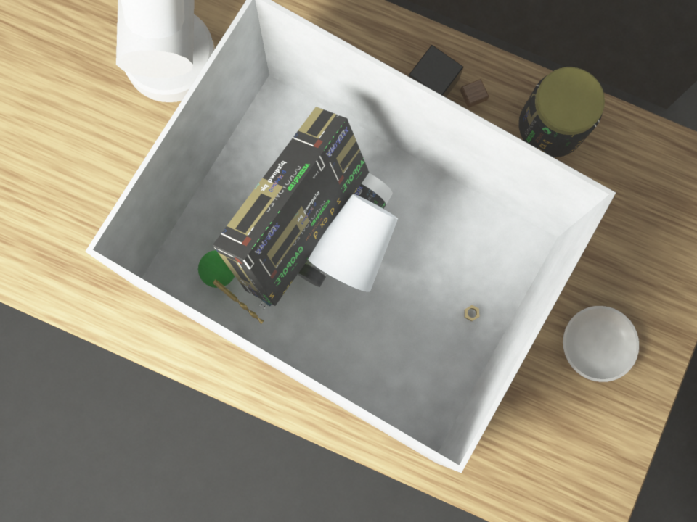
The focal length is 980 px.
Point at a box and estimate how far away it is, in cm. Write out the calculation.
Location: (292, 206)
Opposite edges: (239, 281), (350, 126)
Apparent size = √((350 - 239)² + (281 - 126)²) = 191 px
Physical size ≈ 19.2 cm
Distance from the camera = focal length × physical size / apparent size = 980 × 19.2 / 191 = 98.5 cm
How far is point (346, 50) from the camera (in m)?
0.948
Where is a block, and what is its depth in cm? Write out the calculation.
Location: (437, 71)
Opposite edges: (419, 60), (454, 84)
Apparent size = √((454 - 419)² + (84 - 60)²) = 42 px
Physical size ≈ 4.9 cm
Distance from the camera = focal length × physical size / apparent size = 980 × 4.9 / 42 = 114.3 cm
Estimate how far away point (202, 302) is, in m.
1.118
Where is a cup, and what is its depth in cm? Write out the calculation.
Location: (355, 243)
Opposite edges: (337, 278), (376, 205)
Apparent size = √((376 - 337)² + (278 - 205)²) = 83 px
Physical size ≈ 8.5 cm
Distance from the camera = focal length × physical size / apparent size = 980 × 8.5 / 83 = 100.4 cm
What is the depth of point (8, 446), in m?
1.824
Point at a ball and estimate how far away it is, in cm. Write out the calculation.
Location: (214, 270)
Opposite edges: (202, 256), (222, 284)
Apparent size = √((222 - 202)² + (284 - 256)²) = 34 px
Physical size ≈ 3.8 cm
Distance from the camera = focal length × physical size / apparent size = 980 × 3.8 / 34 = 109.5 cm
